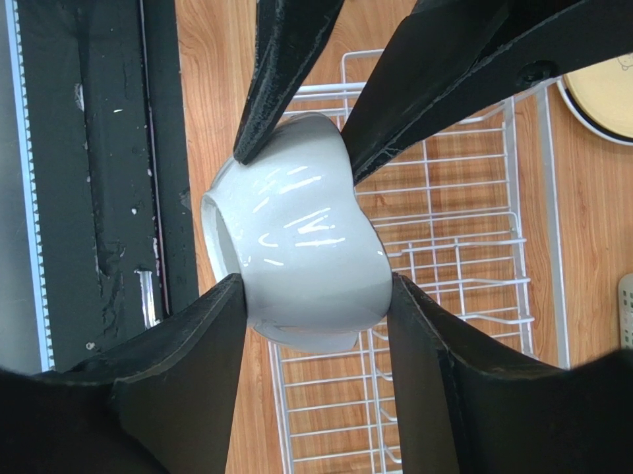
Q: Under 200 millimeters from the camera, the spot at pixel (330, 322)?
A: yep
Q: Report the depth value at the spot at pixel (126, 289). Measure in millimeters. Tell me briefly.
A: 447 millimeters, roughly.
Q: Tell me how far into the scene the spot at pixel (508, 303) sits, measured from the camera. Measure in millimeters. Tell me briefly.
A: Approximately 485 millimeters.
Q: distance from camera to the spot at pixel (401, 180)? Measure in millimeters. Answer in a sentence.
A: The depth is 470 millimeters.
